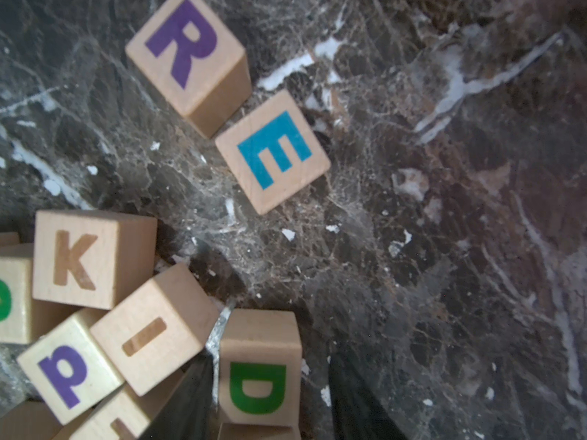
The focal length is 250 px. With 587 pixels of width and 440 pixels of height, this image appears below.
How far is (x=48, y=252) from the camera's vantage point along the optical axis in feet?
0.25

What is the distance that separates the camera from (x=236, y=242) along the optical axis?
0.367 feet

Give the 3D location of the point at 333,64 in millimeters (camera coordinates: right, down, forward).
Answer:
(17, -63, 112)

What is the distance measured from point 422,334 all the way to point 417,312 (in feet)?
0.03

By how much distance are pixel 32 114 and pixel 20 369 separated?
11.5 cm

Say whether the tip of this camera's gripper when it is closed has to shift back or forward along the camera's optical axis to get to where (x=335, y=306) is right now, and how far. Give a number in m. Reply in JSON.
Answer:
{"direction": "forward", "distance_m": 0.024}

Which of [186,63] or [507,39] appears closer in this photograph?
[186,63]

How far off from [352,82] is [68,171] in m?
0.13

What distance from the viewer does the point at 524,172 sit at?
12.2 cm

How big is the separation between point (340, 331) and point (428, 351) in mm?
42

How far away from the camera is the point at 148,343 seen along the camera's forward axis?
0.08 metres

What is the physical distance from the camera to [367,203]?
0.382 ft

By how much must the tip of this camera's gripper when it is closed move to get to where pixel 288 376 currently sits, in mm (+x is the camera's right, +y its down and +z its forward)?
(8, -2, -8)

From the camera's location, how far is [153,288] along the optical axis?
80 millimetres

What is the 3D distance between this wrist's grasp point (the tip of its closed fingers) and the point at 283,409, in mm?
14

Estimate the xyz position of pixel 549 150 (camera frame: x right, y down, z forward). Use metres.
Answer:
(0.111, -0.028, 0.122)

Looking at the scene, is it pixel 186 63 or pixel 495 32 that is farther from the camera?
pixel 495 32

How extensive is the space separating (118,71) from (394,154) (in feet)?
0.42

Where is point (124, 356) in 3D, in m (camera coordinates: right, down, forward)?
(-0.060, 0.045, 0.080)

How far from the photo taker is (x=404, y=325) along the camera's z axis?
121 mm

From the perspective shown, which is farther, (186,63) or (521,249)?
(521,249)

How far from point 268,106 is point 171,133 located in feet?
0.17

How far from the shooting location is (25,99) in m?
0.10

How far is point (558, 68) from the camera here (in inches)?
4.76

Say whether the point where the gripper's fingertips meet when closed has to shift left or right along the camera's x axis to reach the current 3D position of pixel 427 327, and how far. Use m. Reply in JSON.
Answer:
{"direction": "right", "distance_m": 0.072}
